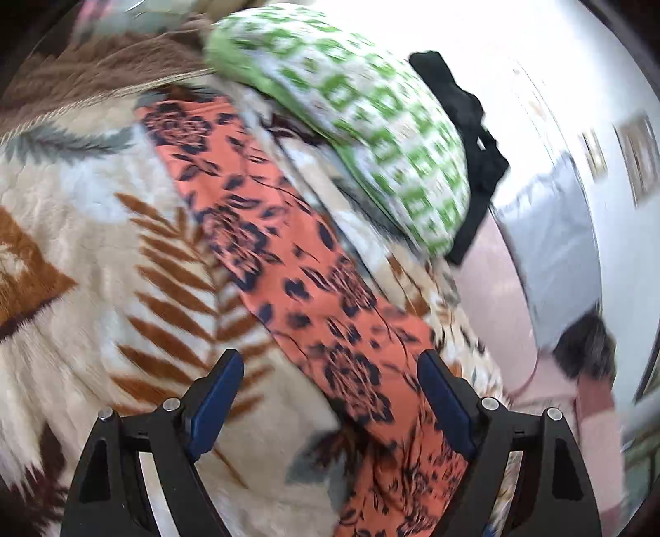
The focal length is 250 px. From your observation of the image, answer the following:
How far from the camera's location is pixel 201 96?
0.21 metres

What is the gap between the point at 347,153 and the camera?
340 mm

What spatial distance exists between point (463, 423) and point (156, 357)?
0.473ft

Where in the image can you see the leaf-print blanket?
(94, 248)

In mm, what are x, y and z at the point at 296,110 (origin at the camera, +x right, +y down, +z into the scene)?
(-44, -237, 285)

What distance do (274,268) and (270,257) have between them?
1.0cm

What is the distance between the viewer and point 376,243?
0.33 metres

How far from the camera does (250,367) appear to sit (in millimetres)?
155

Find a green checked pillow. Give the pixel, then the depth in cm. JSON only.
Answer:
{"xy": [371, 111], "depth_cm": 28.0}

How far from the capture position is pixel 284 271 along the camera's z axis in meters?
0.21

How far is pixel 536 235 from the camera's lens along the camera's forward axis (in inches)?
22.12

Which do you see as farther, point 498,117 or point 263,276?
point 498,117

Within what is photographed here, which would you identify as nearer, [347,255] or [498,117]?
[347,255]

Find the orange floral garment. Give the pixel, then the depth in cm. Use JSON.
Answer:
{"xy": [289, 264], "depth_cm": 21.5}

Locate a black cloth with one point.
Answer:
[470, 132]

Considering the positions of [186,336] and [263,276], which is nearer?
[186,336]

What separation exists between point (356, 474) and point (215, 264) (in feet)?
0.68

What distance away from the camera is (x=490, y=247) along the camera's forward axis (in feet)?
1.78

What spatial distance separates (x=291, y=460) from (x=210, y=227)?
17.9 centimetres

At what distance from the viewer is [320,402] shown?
181 mm

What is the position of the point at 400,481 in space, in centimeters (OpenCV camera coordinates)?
(6.6, 18.3, 17.6)
